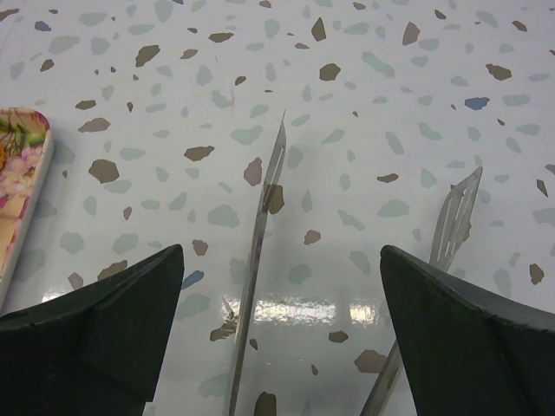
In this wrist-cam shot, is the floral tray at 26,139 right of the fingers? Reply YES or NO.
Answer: NO.
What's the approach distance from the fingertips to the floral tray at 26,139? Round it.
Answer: 4 in more.
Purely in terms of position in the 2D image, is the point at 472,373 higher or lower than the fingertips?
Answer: In the 2D image, the point at 472,373 appears lower than the fingertips.
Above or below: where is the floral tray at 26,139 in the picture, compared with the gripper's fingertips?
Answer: In the picture, the floral tray at 26,139 is above the gripper's fingertips.
